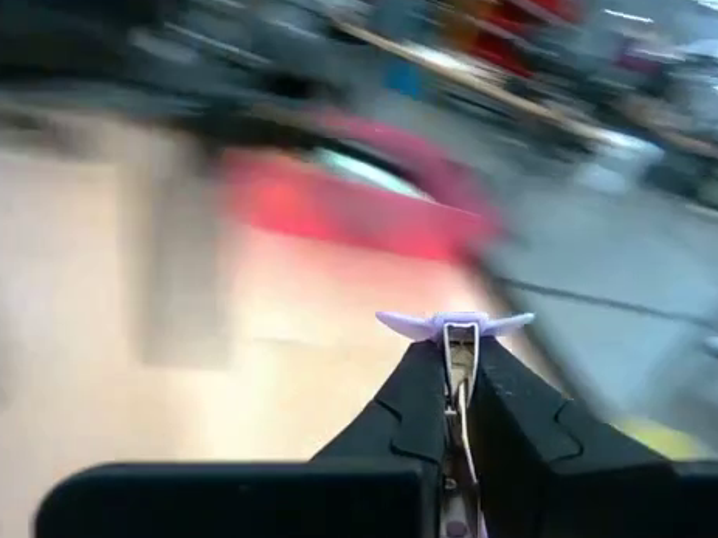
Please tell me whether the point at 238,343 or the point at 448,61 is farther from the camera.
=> point at 448,61
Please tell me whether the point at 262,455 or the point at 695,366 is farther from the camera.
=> point at 695,366
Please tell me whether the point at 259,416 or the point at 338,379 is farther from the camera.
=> point at 338,379
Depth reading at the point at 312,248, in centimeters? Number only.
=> 46.0
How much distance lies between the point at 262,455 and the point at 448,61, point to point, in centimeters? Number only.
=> 217.8
